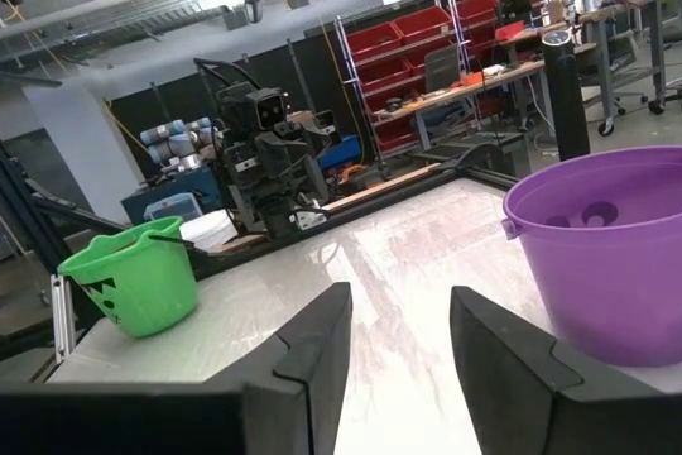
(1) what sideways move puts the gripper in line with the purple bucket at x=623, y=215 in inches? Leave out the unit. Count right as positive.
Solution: 8.2
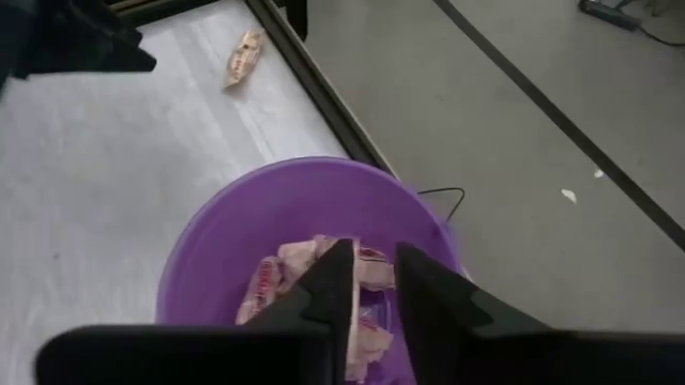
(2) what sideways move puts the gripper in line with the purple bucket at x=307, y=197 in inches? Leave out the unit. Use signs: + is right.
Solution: -1.4
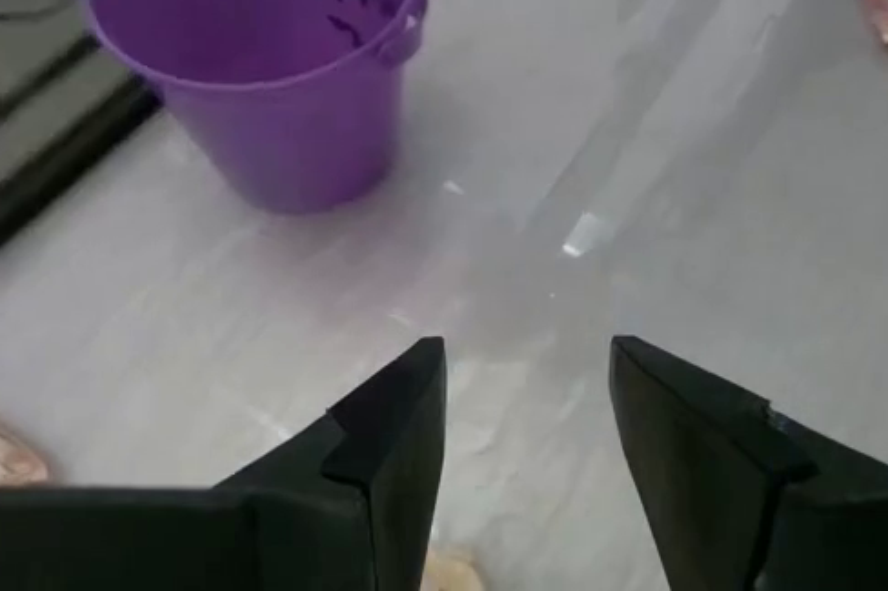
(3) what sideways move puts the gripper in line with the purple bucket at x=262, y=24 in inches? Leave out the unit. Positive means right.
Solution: -5.4
